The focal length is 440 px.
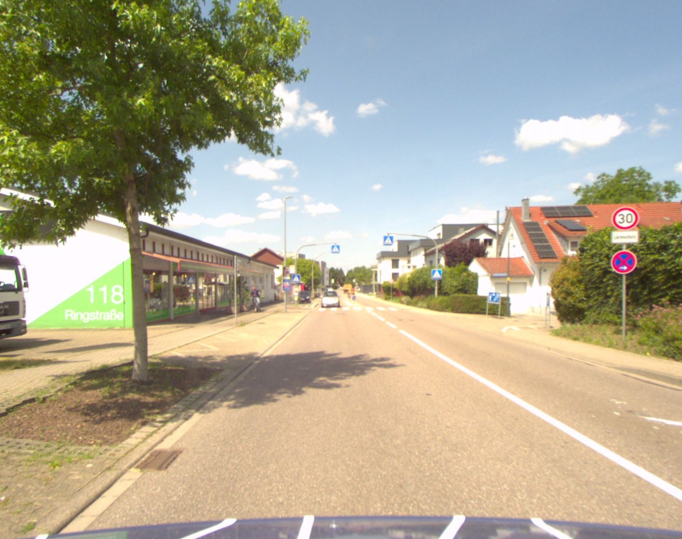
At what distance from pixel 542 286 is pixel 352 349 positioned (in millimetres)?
23613

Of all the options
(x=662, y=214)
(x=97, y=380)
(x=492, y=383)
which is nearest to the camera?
(x=97, y=380)

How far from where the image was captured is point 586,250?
1570 centimetres

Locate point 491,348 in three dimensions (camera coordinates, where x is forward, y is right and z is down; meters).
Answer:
(13.09, 4.28, 2.31)

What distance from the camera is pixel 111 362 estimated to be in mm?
9362

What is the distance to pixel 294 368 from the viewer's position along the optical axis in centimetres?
966

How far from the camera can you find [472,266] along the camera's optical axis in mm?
36563

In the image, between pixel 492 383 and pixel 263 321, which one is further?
pixel 263 321

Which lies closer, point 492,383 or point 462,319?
point 492,383

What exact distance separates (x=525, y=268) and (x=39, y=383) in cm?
3244

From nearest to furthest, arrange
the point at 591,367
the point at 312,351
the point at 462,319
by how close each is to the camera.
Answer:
the point at 591,367
the point at 312,351
the point at 462,319

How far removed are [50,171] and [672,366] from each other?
11.9 m

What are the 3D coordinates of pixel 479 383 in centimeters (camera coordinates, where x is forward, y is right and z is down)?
(811, 245, 207)

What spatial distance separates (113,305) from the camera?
58.2ft

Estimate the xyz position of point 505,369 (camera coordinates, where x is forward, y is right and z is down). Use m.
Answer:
(9.65, 3.44, 2.14)

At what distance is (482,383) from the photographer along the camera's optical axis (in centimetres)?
810

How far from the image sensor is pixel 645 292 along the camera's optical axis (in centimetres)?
1327

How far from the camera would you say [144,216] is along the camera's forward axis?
20.9ft

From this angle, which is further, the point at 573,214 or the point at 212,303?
the point at 573,214

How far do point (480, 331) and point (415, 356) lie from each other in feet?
26.6

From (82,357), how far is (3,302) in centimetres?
308

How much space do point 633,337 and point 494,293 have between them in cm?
1454

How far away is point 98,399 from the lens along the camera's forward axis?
606 centimetres
